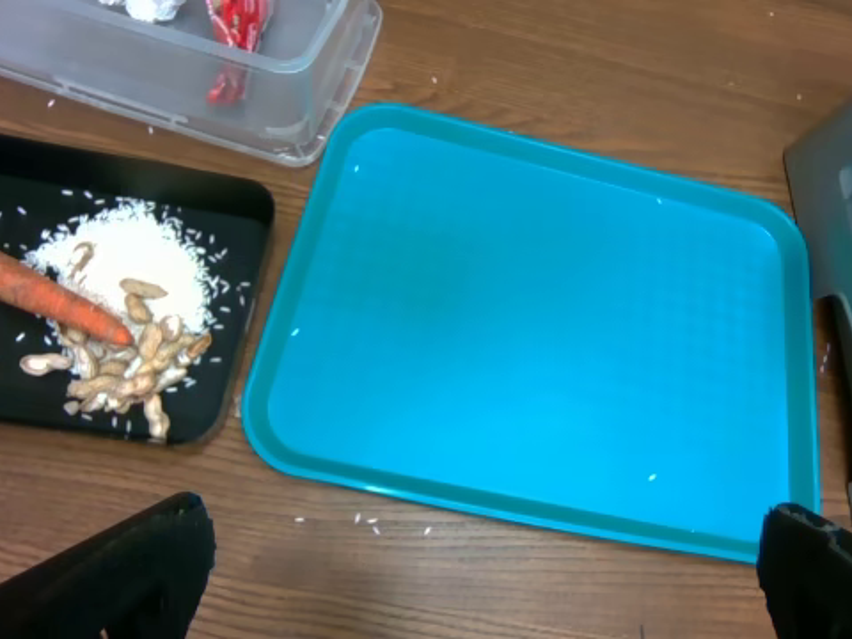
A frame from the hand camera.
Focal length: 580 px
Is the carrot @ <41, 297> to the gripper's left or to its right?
Compared with the jaws, the carrot @ <41, 297> is off to the left.

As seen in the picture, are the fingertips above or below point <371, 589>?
In the picture, the fingertips are above point <371, 589>.

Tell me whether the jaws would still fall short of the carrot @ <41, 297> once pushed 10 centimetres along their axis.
yes

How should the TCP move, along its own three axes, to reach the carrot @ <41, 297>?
Measured from the fingertips in the gripper's own frame, the carrot @ <41, 297> lies 27.7 centimetres left, 7.1 centimetres down and 25.4 centimetres forward.

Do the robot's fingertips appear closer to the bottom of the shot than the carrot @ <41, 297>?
Yes.

